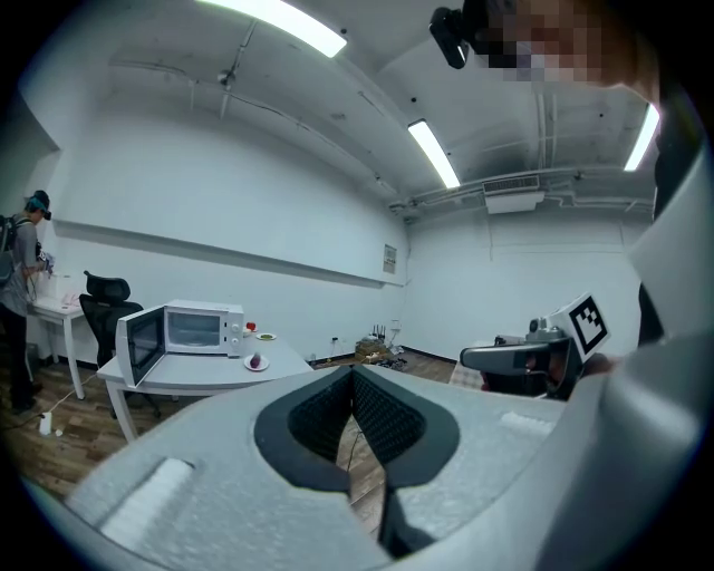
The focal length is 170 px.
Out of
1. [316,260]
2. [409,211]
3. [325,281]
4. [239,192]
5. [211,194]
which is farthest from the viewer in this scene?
[409,211]

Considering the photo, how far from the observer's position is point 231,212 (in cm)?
149.1

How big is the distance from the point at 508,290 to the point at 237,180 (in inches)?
169.20

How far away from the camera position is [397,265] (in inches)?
142.16

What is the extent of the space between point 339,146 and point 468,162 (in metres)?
1.96

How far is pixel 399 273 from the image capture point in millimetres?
3676

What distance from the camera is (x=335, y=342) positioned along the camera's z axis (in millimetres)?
2648

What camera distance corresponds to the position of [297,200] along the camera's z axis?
2.00 metres

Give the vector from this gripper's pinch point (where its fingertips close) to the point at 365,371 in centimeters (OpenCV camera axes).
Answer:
(-0.1, 0.1, -1.5)

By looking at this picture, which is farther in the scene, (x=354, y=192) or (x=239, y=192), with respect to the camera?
(x=354, y=192)

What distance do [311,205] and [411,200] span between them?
1817mm

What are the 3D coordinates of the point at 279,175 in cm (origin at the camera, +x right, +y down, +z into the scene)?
(-92.7, -134.1, 181.1)

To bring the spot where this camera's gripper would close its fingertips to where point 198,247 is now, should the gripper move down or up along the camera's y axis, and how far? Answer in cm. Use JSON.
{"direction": "up", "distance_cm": 42.3}

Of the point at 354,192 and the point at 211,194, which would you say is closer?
the point at 211,194

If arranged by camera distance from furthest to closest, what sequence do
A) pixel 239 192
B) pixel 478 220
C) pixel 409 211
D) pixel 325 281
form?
pixel 409 211 > pixel 478 220 > pixel 325 281 > pixel 239 192

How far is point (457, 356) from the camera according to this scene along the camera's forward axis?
2.81 meters

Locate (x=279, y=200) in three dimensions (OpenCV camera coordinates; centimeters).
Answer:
(-90.3, -100.6, 184.8)

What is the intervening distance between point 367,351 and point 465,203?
11.595ft

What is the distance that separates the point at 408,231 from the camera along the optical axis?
155.00 inches

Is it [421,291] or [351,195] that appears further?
[421,291]

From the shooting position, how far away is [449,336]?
9.852 feet

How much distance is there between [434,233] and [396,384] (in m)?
4.01

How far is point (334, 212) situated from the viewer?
2408mm

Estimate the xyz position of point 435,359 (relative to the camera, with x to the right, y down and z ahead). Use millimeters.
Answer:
(1678, 1585, 3070)

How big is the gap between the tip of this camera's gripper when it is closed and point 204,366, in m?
0.93

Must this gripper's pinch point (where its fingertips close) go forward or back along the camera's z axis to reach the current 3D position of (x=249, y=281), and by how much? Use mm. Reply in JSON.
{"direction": "forward", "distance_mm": 1666}

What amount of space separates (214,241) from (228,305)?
3.086 ft
